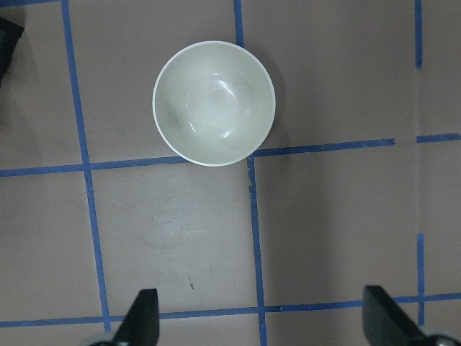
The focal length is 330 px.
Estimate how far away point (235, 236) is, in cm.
49.9
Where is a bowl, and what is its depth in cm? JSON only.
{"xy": [213, 97], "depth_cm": 48.0}
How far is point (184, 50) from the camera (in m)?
0.405
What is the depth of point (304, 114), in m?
0.475
